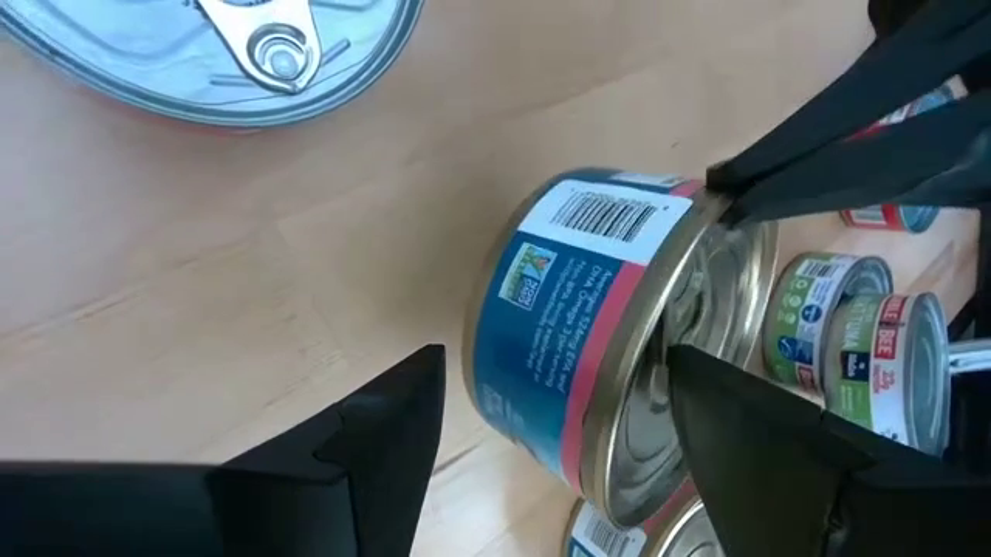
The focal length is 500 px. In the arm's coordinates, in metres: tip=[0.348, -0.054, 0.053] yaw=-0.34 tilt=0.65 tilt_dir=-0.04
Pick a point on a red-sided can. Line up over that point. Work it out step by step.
Red-sided can: at (233, 56)
Where the gripper would land: (546, 370)
Gap right in the image ≈ -0.051 m
Gap up in the image ≈ 0.065 m
Image right, in the arm's axes = (cos(yaw), sin(yaw)) = (cos(-0.34), sin(-0.34)) = (0.943, -0.333)
Image up, in the arm's axes = (-sin(yaw), cos(yaw)) = (0.333, 0.943)
Move = gap right × image right + gap up × image up = -0.051 × (0.943, -0.333) + 0.065 × (0.333, 0.943) = (-0.026, 0.078) m
Goal = tip + move = (0.348, -0.054) + (-0.026, 0.078) = (0.322, 0.024) m
Distance to move = √((-0.026)² + 0.078²) = 0.082 m
Lined up to begin with (within 0.02 m)? 0.082 ≥ 0.02, so no
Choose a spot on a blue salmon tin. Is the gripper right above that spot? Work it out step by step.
Blue salmon tin: at (603, 334)
Where the gripper would land: (546, 370)
Gap right in the image ≈ -0.001 m
Gap up in the image ≈ 0.012 m
Image right, in the arm's axes = (cos(yaw), sin(yaw)) = (cos(-0.34), sin(-0.34)) = (0.943, -0.333)
Image up, in the arm's axes = (-sin(yaw), cos(yaw)) = (0.333, 0.943)
Move = gap right × image right + gap up × image up = -0.001 × (0.943, -0.333) + 0.012 × (0.333, 0.943) = (0.003, 0.012) m
Goal = tip + move = (0.348, -0.054) + (0.003, 0.012) = (0.351, -0.042) m
Distance to move = √(0.003² + 0.012²) = 0.012 m
Lined up (within 0.02 m)? 0.012 < 0.02, so yes
